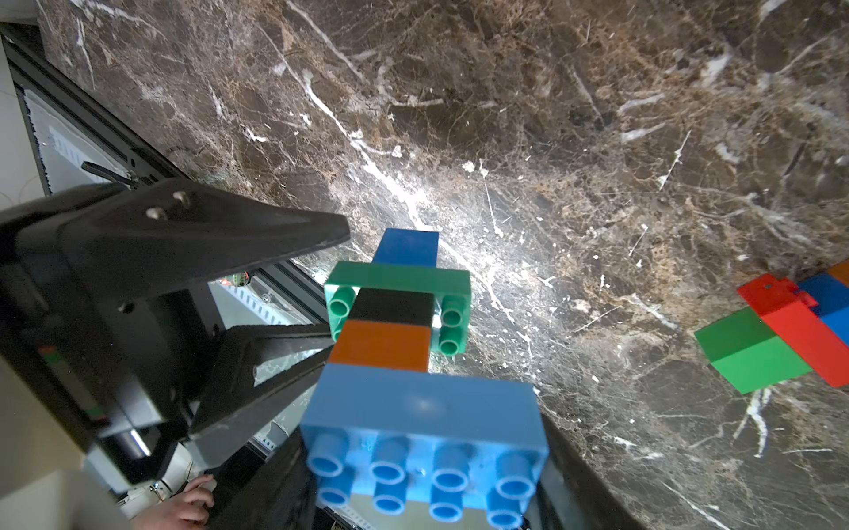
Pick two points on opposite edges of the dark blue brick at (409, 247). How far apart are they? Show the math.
True size: about 3.1 cm
Edges: (378, 245), (437, 249)
Size in the image = sqrt((437 - 378)^2 + (249 - 245)^2) = 59 px
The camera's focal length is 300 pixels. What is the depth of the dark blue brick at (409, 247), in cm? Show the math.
Depth = focal length * true size / size in the image = 300 * 3.1 / 59 = 15.8 cm
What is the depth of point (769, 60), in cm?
15.9
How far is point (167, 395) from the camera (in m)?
0.12
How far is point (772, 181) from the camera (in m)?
0.18
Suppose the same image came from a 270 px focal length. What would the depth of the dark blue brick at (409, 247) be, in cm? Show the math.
Depth = focal length * true size / size in the image = 270 * 3.1 / 59 = 14.2 cm
